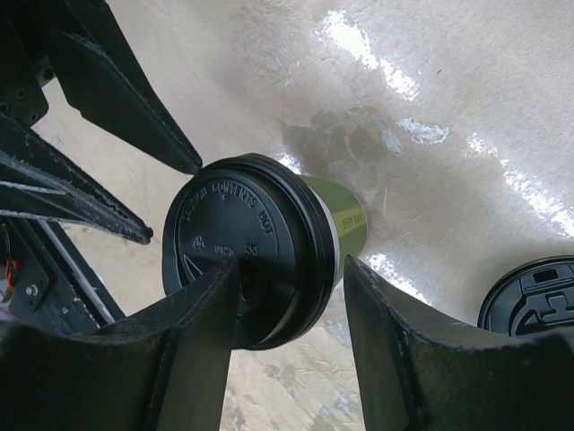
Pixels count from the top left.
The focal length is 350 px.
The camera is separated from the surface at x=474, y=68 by 21 cm.
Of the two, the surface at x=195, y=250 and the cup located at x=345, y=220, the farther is the cup located at x=345, y=220.
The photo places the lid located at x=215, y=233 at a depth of 15 cm.
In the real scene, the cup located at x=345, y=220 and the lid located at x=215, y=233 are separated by 8 cm, point to point.
